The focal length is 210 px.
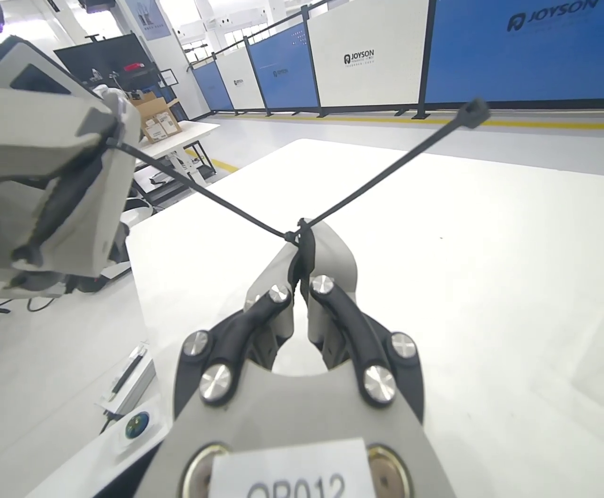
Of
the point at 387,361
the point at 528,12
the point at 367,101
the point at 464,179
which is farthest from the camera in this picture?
the point at 367,101

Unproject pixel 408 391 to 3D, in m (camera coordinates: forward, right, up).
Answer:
(0.060, 0.026, -0.046)

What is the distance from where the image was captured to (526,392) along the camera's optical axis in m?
0.164

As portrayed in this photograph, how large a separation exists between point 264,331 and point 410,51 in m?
2.796

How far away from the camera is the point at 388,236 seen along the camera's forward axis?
12.26 inches

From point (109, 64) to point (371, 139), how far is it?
10.912ft

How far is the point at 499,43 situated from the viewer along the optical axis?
5.275 ft

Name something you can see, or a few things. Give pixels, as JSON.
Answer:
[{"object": "black zip tie", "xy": [377, 177]}]

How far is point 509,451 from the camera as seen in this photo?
14.5cm

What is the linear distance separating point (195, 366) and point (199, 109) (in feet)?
18.028

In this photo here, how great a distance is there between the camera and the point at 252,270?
0.324 meters

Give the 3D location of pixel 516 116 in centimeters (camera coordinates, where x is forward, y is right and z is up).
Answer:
(174.8, 166.2, 97.2)

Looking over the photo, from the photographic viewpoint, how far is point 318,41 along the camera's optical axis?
248.7 cm

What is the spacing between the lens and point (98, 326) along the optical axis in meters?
1.301

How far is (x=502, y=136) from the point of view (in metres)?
1.624

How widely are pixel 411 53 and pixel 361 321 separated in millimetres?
2784

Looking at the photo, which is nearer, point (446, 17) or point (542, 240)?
point (542, 240)

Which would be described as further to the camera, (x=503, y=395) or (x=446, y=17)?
(x=446, y=17)
